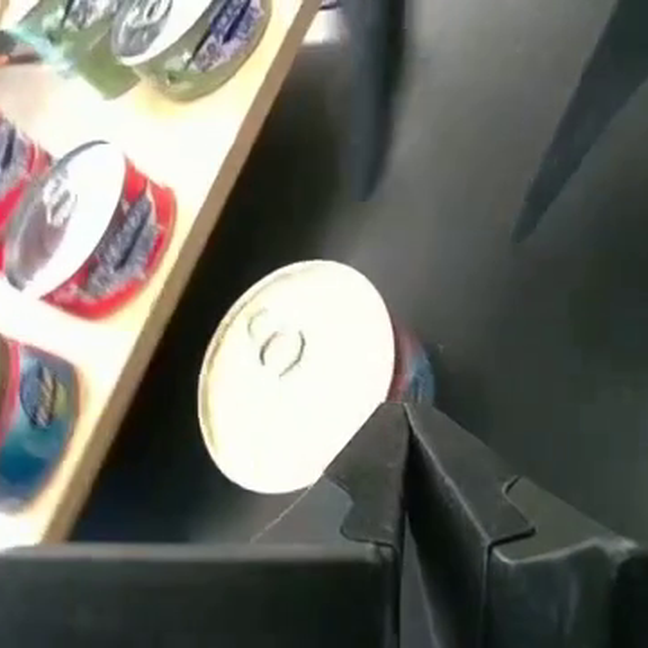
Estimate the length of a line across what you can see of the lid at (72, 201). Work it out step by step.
True size: about 8.2 cm
Edge pixels: (21, 288), (107, 142)
Size in pixels = sqrt((107 - 21)^2 + (288 - 142)^2) = 169 px
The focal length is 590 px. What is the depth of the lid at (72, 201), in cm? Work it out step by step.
Distance = focal length * true size / size in pixels = 590 * 8.2 / 169 = 28.6 cm
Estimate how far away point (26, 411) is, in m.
0.250
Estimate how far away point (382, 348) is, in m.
0.191
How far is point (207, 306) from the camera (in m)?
0.318
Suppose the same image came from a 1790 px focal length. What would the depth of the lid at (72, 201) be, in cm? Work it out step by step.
Distance = focal length * true size / size in pixels = 1790 * 8.2 / 169 = 86.9 cm
